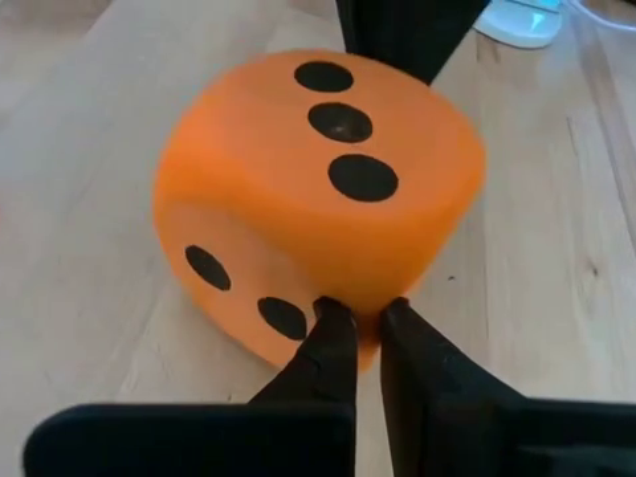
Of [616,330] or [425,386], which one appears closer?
[425,386]

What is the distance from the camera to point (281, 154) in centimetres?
10.6

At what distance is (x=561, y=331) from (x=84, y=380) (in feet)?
0.734

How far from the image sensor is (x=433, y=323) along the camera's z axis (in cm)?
20.5

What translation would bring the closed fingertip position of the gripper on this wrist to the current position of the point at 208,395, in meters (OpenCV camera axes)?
(-0.050, 0.039, 0.050)

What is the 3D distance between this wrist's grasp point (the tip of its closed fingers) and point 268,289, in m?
0.024

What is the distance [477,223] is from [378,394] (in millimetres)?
190

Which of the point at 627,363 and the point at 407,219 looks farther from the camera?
the point at 627,363

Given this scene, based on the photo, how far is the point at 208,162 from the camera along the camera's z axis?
0.105m

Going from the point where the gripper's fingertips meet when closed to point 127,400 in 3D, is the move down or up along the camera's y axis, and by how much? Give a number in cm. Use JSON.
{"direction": "down", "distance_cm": 3.8}

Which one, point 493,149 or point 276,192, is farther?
point 493,149

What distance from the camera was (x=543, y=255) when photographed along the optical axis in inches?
9.92

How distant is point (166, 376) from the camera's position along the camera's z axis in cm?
15.9

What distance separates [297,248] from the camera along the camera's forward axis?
0.328ft

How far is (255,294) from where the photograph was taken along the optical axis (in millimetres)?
123

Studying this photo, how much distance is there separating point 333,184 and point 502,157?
0.744ft

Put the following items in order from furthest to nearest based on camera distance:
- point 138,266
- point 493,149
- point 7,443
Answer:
point 493,149 → point 138,266 → point 7,443

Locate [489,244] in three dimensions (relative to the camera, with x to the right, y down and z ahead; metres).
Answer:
(0.097, 0.003, 0.244)

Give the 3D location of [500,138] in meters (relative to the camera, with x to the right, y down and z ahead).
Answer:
(0.127, -0.070, 0.300)

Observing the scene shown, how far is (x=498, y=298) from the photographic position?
0.736ft

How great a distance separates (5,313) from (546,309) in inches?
9.82

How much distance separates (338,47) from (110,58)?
150 mm

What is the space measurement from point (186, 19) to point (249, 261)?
0.228 metres

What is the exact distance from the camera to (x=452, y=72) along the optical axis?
1.062 ft

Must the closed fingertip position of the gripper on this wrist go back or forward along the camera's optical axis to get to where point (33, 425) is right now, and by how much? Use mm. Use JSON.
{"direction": "forward", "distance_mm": 30}

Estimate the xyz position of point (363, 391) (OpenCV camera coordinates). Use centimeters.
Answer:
(1.0, 3.2, 8.9)

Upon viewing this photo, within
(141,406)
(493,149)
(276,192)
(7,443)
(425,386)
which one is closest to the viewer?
(141,406)
